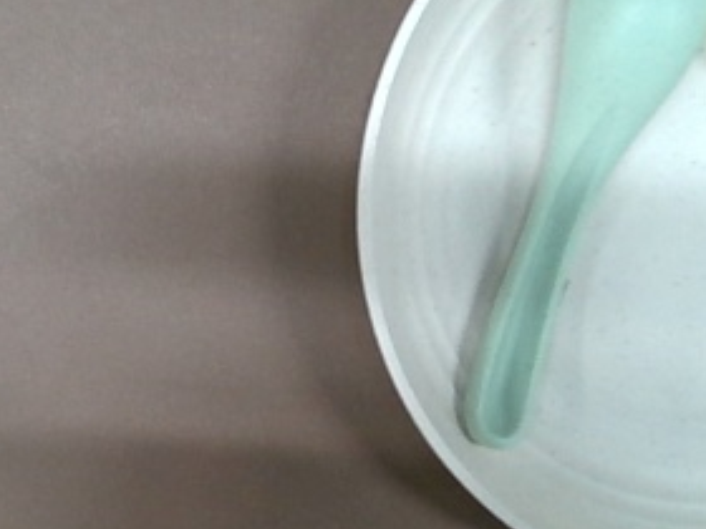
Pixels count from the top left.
Could you work out the distance between the spot at <208, 102> and the spot at <160, 285>?
a: 9 in
b: 5 in
c: 3 in
d: 2 in
d: 2 in
Let me know the depth of the spot at <160, 285>.
a: 10 in
b: 5 in
a: 10 in
Is the spot at <235, 321> less than 5 in away from where the picture was taken?
a: Yes
b: No
b: No
How far does the camera sit from the spot at <613, 522>?
a: 5 in
b: 11 in
c: 47 in
d: 22 in
b: 11 in
What is the distance between the camera and the spot at <351, 192>?
a: 22 in
b: 11 in
b: 11 in
How far is the spot at <69, 331> to the spot at <626, 11>?
a: 14 in
b: 6 in
b: 6 in
Work out how far the spot at <235, 321> is from the spot at <351, 192>.
a: 2 in
b: 1 in
a: 2 in
Find the depth of the spot at <208, 102>.
a: 6 in
b: 4 in
c: 10 in
c: 10 in
